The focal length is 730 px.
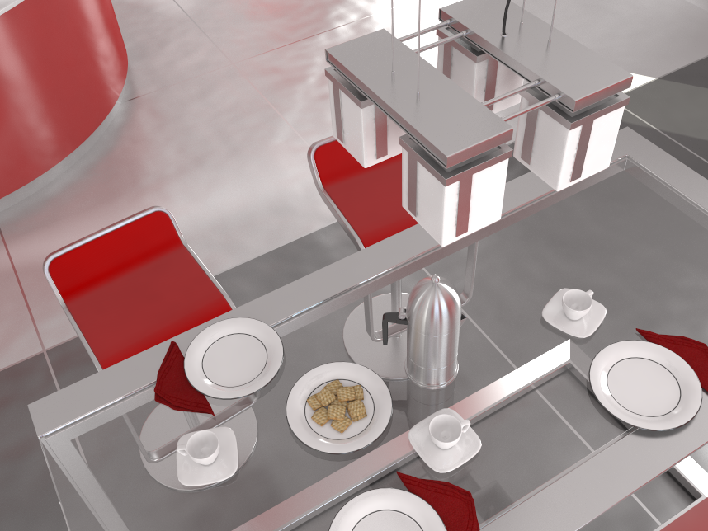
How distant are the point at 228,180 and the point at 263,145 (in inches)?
12.0

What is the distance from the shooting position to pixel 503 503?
4.38 feet

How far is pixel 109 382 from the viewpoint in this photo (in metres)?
1.56

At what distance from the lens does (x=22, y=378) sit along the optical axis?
2808 millimetres

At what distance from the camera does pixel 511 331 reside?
160 cm

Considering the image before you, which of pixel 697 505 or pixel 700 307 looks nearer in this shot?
pixel 700 307

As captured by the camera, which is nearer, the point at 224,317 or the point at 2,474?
the point at 224,317

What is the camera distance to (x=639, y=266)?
1.71 meters

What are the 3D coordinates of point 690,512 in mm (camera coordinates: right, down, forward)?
(1039, 764, 2280)

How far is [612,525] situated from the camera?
7.58 feet

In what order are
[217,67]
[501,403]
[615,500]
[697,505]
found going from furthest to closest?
[217,67]
[697,505]
[501,403]
[615,500]

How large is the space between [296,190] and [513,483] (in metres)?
2.32

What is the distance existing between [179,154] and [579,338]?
264 centimetres

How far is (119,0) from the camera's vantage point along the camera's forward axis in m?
4.90

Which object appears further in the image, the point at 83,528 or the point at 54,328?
the point at 54,328

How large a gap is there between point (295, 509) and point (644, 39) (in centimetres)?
381

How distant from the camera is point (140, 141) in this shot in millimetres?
3807

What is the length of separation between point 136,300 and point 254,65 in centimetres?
253

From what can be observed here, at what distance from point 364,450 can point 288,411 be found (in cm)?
17

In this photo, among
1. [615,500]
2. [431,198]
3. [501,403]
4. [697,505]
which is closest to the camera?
[431,198]

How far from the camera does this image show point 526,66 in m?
0.99

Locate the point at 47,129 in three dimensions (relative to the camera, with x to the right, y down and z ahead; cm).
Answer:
(-145, -64, 343)

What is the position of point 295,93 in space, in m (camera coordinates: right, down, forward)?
(-0.33, -0.95, 4.03)
